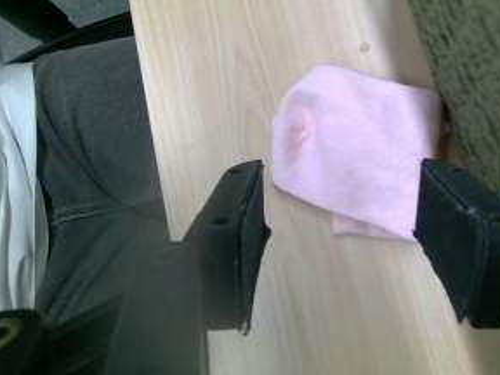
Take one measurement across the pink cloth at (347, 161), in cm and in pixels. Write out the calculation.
True size ≈ 8.4 cm
Opposite edges: (333, 218), (370, 77)
Size in pixels = √((370 − 333)² + (218 − 77)²) = 146 px
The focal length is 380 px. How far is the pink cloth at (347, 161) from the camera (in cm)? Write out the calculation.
Distance from the camera = focal length × true size ÷ size in pixels = 380 × 8.4 ÷ 146 = 21.9 cm
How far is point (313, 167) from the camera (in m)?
0.227
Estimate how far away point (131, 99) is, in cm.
34.6
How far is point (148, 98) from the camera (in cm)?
25.8
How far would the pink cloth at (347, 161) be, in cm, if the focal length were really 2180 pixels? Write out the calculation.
Distance from the camera = focal length × true size ÷ size in pixels = 2180 × 8.4 ÷ 146 = 125.4 cm
